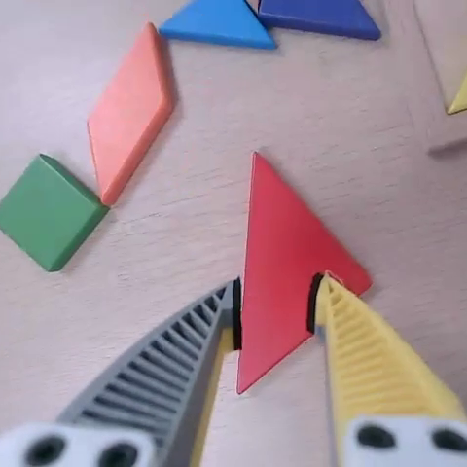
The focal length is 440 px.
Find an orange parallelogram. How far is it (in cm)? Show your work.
Pixel: (128, 107)
Edges: (100, 97), (159, 133)
Size in the image = sqrt((159 - 100)^2 + (133 - 97)^2) = 69 px
Actual size ≈ 2.8 cm
Distance from the camera = focal length * actual size / size in the image = 440 * 2.8 / 69 = 17.9 cm
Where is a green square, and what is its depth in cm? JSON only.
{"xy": [48, 211], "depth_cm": 17.9}
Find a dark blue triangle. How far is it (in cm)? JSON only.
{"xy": [323, 16], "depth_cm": 17.0}
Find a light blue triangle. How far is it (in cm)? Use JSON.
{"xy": [218, 24], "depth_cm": 17.5}
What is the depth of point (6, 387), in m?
0.19
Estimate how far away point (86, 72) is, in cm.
18.7
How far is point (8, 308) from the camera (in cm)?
18.9
